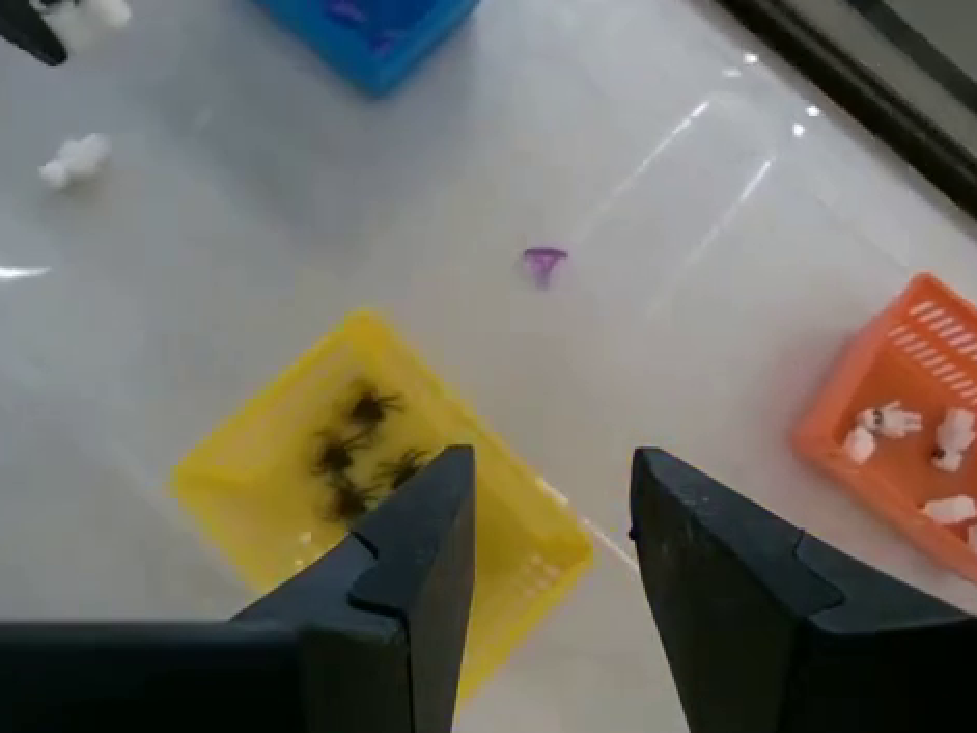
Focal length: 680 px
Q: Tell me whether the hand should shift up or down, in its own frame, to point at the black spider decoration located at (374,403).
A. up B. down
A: B. down
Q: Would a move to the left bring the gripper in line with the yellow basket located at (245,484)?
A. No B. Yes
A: B. Yes
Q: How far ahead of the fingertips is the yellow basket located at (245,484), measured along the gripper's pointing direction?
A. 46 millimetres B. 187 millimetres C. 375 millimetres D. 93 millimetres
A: B. 187 millimetres
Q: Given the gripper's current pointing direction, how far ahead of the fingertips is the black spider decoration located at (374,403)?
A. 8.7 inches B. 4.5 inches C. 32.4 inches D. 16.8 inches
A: A. 8.7 inches
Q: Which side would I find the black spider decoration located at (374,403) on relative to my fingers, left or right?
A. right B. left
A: B. left
